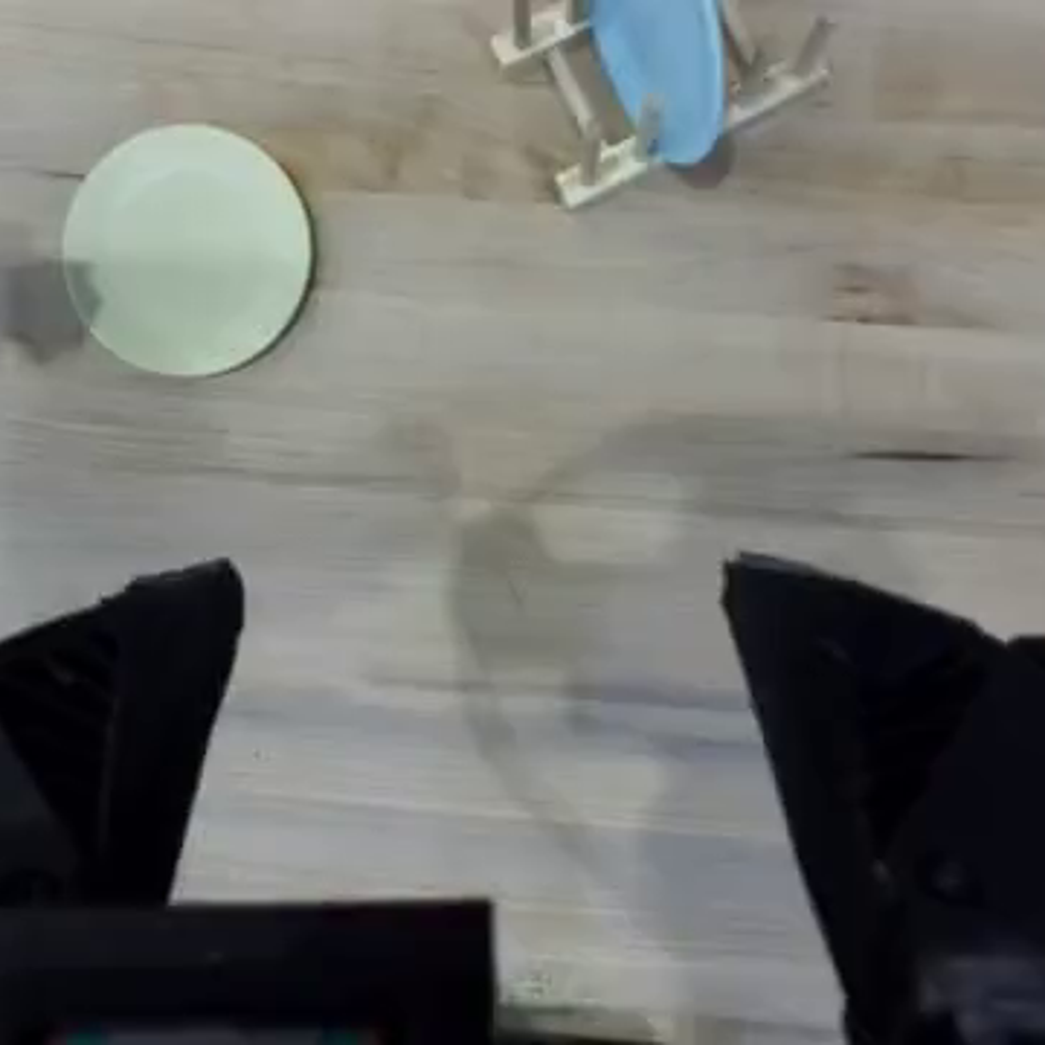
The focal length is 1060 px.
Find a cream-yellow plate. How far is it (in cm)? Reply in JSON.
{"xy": [187, 236], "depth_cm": 49.2}
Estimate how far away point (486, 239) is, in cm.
48.5
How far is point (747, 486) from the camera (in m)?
0.48
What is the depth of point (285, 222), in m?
0.49
